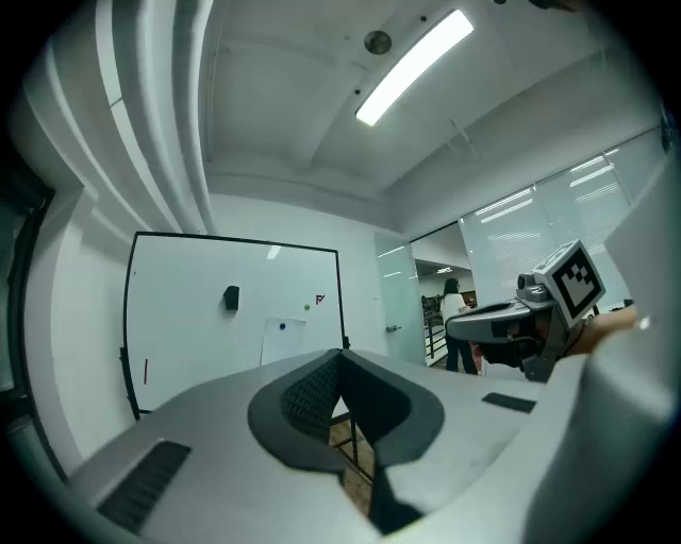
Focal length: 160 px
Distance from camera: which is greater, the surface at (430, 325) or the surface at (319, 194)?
the surface at (430, 325)
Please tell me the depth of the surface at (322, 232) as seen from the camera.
2.0 m
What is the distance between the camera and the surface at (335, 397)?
0.1 m
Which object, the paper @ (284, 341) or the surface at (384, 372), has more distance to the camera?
the paper @ (284, 341)
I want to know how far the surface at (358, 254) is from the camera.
2.2 m
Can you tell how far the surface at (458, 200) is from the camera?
2.0 m
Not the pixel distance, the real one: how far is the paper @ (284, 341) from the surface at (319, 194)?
2.1 m
